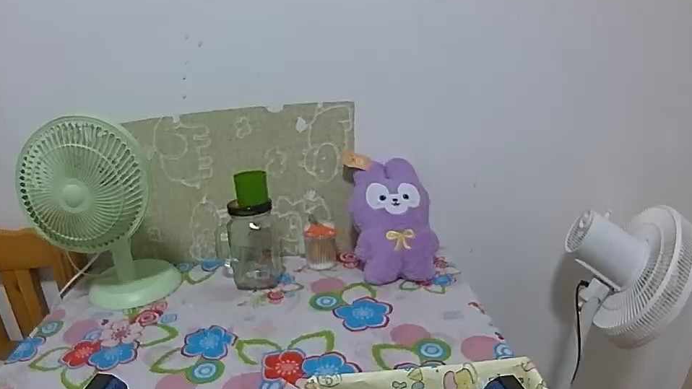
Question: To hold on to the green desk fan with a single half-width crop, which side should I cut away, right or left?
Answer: right

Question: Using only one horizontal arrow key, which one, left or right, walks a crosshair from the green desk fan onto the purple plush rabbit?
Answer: right

